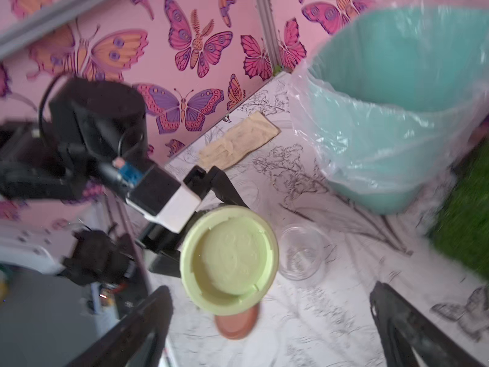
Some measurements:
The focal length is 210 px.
Q1. Using clock directions with 12 straight ahead, is the teal bin near column 394, row 93 nearer 3 o'clock or 9 o'clock for someone behind the camera facing the same way?
A1. 3 o'clock

Q2. If you stood in front of the camera looking at it, would the teal bin near column 394, row 93 be on your left?
A2. yes

Q3. If the camera faces along -z, as in OpenGL, which would have the smaller z coordinate, the brown lid near column 235, row 326 or the light green lid near column 231, row 250?
A3. the brown lid

Q4. If the lens is focused on the light green lid near column 231, row 250, should I tell the photographer to turn the focus farther or nearer to sharpen the brown lid near column 235, row 326?
A4. farther

